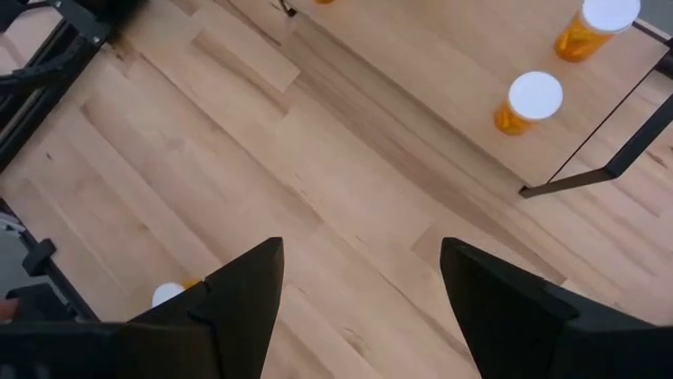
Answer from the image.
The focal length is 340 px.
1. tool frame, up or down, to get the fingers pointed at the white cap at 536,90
up
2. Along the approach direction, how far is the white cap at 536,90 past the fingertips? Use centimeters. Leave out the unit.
22.3
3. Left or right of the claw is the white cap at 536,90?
right
